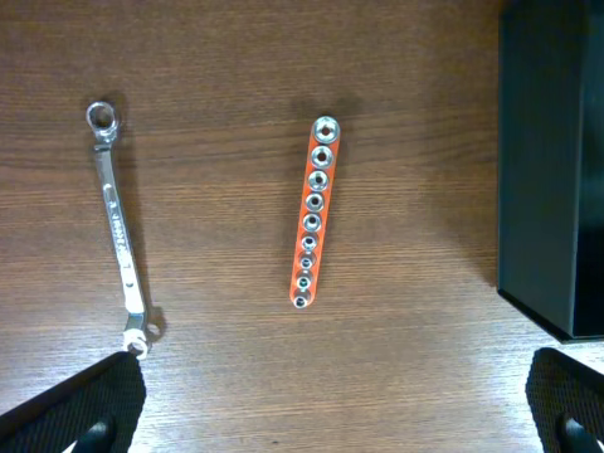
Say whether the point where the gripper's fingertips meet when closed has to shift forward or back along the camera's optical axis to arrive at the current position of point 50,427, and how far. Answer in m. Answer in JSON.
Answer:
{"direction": "back", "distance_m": 0.025}

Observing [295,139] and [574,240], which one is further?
[295,139]

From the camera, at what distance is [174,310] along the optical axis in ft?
0.936

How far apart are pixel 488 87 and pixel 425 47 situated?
4.7cm

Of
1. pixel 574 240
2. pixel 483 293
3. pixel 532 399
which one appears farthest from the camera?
pixel 483 293

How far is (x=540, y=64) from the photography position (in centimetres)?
19.9

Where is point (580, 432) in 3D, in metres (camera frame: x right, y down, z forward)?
(0.056, 0.041, 0.076)

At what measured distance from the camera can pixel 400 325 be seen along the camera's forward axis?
0.904 feet

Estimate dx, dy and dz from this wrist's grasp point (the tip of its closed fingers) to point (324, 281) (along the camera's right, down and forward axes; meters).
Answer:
(0.007, 0.003, 0.179)

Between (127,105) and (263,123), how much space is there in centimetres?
8.6

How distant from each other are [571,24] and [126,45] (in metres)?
0.247

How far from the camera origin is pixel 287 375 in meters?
0.287

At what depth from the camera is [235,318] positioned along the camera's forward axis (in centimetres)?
28.3

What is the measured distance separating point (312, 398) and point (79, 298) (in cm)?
17.3

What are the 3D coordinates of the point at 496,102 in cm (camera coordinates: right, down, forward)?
(12.3, -7.9, 24.9)

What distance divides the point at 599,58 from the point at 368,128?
0.496ft

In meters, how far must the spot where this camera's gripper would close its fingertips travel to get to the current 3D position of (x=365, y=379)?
0.206

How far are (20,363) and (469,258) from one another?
1.041ft

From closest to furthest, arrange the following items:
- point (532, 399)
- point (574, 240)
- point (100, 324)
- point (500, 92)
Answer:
point (532, 399) → point (574, 240) → point (500, 92) → point (100, 324)

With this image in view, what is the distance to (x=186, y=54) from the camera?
0.259 metres

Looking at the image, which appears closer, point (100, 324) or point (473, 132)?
point (473, 132)

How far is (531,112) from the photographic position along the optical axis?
0.686 feet

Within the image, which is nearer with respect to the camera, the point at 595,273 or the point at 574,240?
the point at 574,240

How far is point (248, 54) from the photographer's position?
0.840ft

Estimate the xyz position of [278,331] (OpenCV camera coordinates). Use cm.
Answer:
(-1.5, 7.2, 28.2)

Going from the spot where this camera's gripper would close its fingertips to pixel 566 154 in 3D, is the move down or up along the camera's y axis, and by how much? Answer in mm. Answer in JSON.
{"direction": "up", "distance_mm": 67}

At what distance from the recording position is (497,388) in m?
0.278
